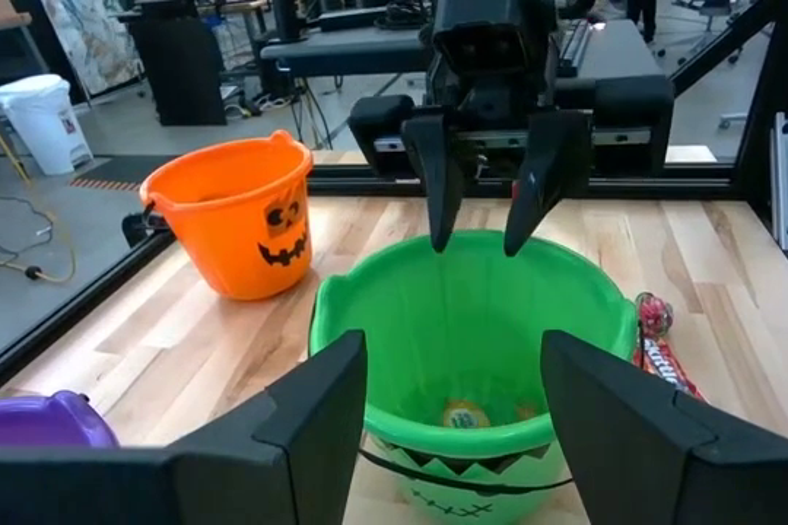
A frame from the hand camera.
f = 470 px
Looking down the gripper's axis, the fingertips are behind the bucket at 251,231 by 32.4 cm.
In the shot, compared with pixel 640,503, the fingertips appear higher.
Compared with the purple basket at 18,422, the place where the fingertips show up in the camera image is higher.
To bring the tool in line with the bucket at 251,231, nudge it left.
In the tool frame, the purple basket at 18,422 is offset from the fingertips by 20.5 cm to the left, 9.6 cm down and 9.4 cm forward.
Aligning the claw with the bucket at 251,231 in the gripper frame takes 16.0 cm to the left and 6.2 cm down.
